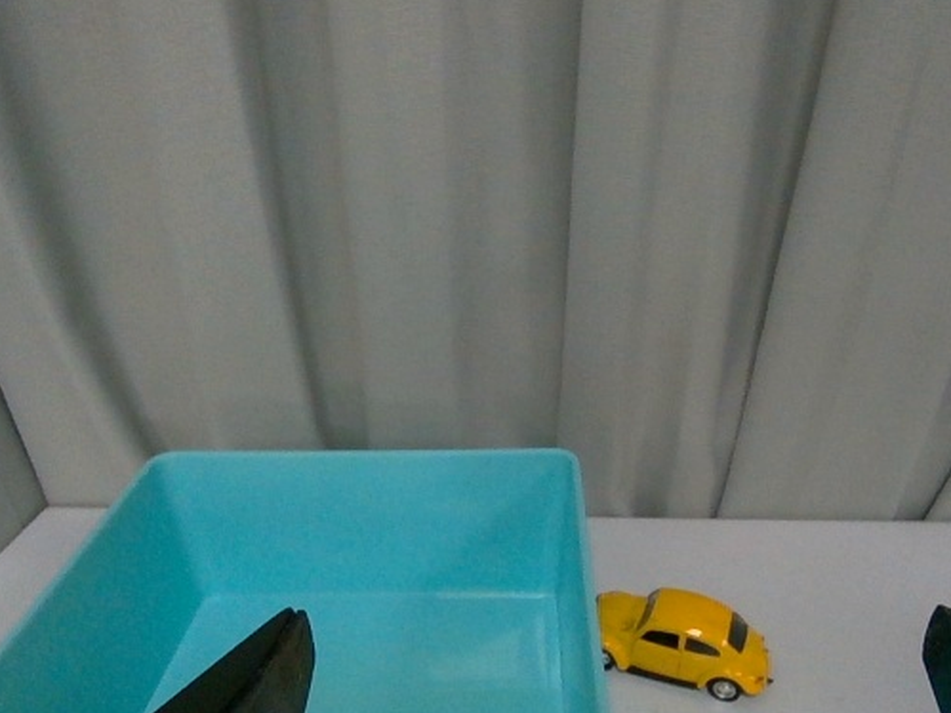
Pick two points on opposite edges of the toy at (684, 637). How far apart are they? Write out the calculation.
Physical size ≈ 5.0 cm
Opposite edges: (672, 681), (697, 593)
Size in pixels = √((697 - 672)² + (681 - 593)²) = 91 px
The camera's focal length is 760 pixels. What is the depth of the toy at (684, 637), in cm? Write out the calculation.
Depth = focal length · physical size / size in pixels = 760 · 5.0 / 91 = 41.8 cm
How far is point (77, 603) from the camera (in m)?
0.35
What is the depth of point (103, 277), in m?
0.46
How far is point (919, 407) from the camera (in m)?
0.49
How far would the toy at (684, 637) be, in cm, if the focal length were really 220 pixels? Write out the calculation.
Depth = focal length · physical size / size in pixels = 220 · 5.0 / 91 = 12.1 cm
